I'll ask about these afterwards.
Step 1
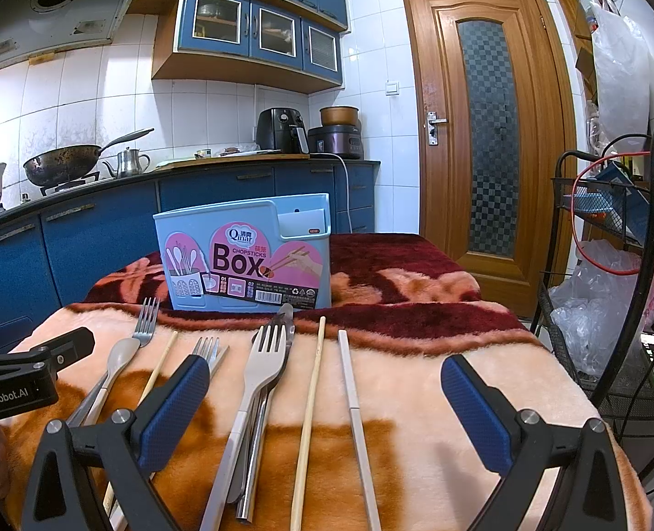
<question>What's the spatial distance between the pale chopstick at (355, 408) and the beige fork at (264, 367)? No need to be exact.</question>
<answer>About 65 mm</answer>
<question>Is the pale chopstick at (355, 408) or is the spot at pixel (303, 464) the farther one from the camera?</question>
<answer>The pale chopstick at (355, 408)</answer>
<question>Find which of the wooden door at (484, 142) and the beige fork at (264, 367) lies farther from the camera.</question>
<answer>The wooden door</answer>
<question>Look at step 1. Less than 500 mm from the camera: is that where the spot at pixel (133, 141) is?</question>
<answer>No</answer>
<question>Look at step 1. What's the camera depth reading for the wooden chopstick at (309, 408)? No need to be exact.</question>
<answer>About 148 mm</answer>
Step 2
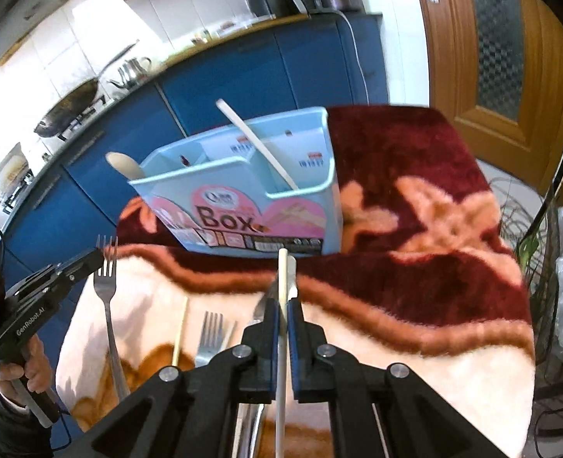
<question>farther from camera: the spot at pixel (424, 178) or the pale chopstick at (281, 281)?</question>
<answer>The spot at pixel (424, 178)</answer>
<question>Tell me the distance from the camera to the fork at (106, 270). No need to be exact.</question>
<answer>About 186 mm</answer>
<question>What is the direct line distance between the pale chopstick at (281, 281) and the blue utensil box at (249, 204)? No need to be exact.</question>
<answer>About 73 mm</answer>
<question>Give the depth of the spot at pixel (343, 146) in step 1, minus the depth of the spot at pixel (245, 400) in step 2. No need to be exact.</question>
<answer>1393 mm</answer>
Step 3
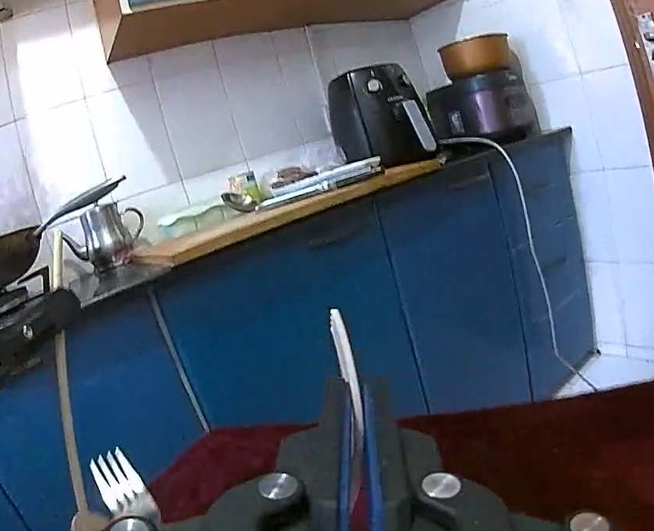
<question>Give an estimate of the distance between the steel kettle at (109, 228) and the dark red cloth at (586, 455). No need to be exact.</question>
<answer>About 1072 mm</answer>
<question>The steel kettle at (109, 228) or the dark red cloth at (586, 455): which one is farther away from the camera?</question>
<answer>The steel kettle</answer>
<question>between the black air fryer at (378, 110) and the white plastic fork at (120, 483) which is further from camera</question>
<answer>The black air fryer</answer>
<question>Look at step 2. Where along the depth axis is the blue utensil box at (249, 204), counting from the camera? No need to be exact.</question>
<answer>About 179 mm</answer>
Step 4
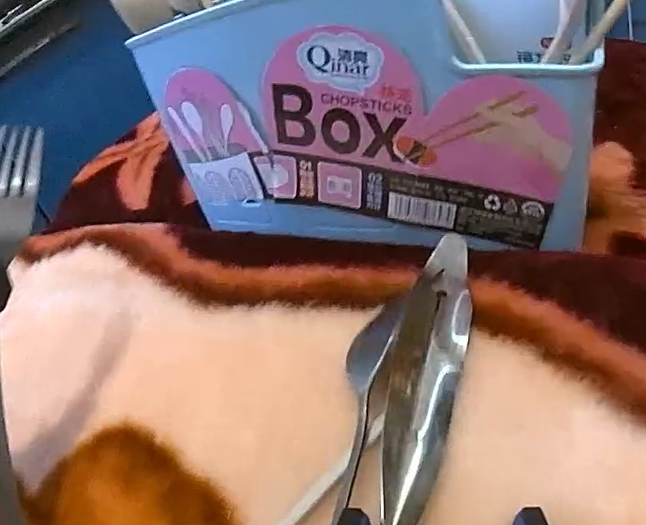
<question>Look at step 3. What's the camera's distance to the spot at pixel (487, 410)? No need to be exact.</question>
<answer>About 441 mm</answer>
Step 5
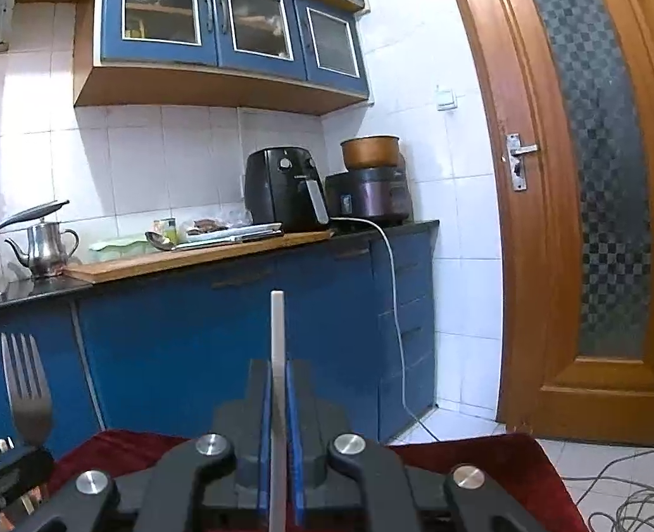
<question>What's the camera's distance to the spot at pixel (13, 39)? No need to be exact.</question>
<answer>About 777 mm</answer>
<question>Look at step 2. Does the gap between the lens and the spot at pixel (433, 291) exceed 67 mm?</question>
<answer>Yes</answer>
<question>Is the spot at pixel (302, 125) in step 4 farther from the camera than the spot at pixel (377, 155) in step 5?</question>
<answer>No</answer>
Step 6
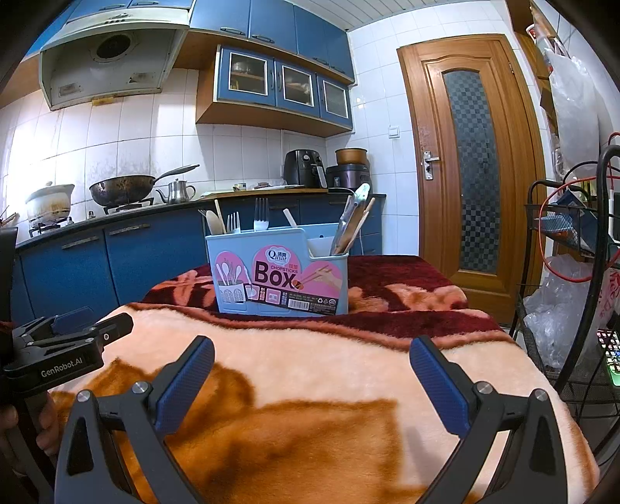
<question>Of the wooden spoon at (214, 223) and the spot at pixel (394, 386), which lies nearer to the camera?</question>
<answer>The spot at pixel (394, 386)</answer>
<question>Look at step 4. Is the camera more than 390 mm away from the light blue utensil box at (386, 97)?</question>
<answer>No</answer>
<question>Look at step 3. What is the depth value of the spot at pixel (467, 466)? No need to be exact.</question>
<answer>About 372 mm</answer>
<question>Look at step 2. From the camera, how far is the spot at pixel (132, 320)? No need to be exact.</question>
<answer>About 225 mm</answer>
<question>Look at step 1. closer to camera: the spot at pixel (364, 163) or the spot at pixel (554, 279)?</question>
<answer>The spot at pixel (554, 279)</answer>
